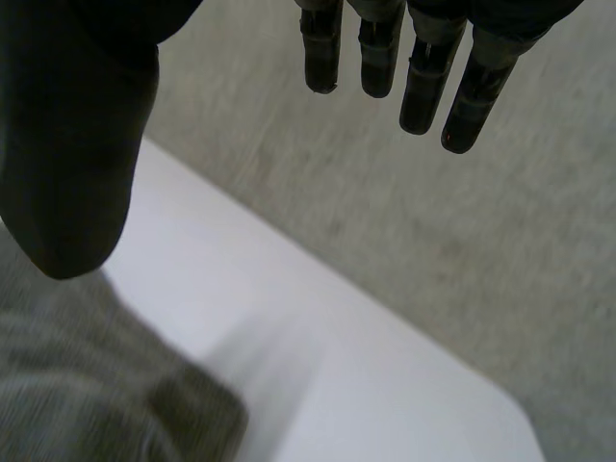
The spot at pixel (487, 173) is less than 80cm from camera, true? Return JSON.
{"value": true}
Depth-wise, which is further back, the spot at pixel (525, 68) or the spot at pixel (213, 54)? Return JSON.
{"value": "spot at pixel (213, 54)"}
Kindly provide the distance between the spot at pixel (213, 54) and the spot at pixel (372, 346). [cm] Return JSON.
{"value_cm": 57.8}
